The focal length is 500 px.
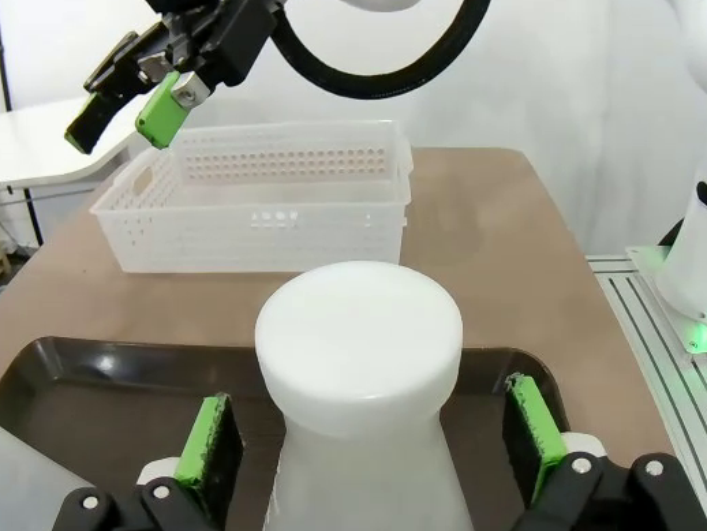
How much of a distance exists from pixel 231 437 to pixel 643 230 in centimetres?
154.2

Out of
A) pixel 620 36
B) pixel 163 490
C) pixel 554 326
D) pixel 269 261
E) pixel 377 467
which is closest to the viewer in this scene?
pixel 163 490

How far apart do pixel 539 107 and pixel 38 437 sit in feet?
4.454

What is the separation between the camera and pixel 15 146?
2.746 ft

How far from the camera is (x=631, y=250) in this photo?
70.6cm

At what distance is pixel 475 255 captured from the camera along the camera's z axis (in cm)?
44.9

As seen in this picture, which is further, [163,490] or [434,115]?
[434,115]

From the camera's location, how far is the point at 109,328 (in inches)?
14.98

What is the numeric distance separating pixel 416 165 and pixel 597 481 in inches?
21.96

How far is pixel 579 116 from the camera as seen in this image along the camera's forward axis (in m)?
1.272

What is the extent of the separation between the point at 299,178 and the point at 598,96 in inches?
42.03

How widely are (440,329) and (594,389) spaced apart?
252mm

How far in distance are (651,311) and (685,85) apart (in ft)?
2.896

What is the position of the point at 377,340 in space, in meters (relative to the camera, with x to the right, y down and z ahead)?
(0.006, 0.018, 0.118)

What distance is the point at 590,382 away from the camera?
1.039 ft

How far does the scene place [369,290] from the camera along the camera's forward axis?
134 mm

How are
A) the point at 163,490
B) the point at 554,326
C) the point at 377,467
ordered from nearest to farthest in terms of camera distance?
the point at 163,490 < the point at 377,467 < the point at 554,326

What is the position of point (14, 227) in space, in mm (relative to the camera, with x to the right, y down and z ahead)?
(-1493, -164, 1815)

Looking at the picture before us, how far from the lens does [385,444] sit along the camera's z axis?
4.41 inches

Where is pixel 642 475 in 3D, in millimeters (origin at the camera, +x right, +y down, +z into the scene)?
(61, 45, 86)

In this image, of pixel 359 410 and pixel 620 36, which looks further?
pixel 620 36

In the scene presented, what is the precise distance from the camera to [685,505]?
74 mm

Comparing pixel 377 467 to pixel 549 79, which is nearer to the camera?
pixel 377 467
